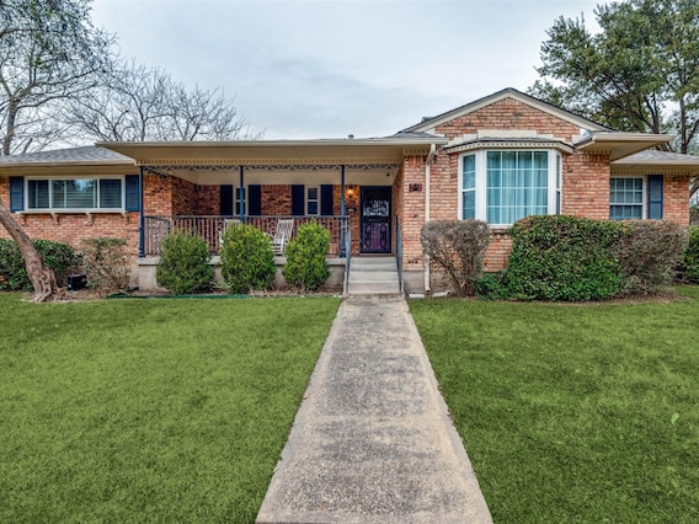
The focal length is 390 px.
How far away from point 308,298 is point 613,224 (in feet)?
19.5

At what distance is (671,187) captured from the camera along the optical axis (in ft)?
34.4

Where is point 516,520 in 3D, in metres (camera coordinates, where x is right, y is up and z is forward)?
(0.83, -1.28, 1.89)

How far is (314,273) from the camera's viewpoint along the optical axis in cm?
825

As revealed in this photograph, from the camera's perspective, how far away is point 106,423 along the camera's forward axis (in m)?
2.93

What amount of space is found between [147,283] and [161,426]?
7281 mm

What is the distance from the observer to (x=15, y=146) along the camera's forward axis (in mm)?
19181

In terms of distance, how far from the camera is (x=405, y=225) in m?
8.59

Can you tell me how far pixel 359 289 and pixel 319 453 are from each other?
5552mm

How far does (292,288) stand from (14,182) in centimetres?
877

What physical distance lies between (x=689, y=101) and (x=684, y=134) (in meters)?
1.39

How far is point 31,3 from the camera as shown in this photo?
7835 millimetres

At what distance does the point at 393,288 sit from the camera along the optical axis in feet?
26.4

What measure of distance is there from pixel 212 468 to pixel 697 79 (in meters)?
20.4

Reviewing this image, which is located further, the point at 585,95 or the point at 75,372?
the point at 585,95

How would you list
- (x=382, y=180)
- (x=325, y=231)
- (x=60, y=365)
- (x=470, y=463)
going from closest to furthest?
(x=470, y=463)
(x=60, y=365)
(x=325, y=231)
(x=382, y=180)

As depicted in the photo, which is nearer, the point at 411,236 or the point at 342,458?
the point at 342,458

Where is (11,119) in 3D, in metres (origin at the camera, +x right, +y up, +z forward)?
(-15.09, 6.36, 17.90)

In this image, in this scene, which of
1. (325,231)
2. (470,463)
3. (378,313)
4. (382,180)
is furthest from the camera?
(382,180)

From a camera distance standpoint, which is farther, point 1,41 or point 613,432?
point 1,41

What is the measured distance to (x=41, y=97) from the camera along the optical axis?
1726 centimetres

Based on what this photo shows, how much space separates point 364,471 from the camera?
7.76ft

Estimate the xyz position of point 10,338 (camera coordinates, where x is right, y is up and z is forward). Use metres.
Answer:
(-4.40, -1.00, 5.20)
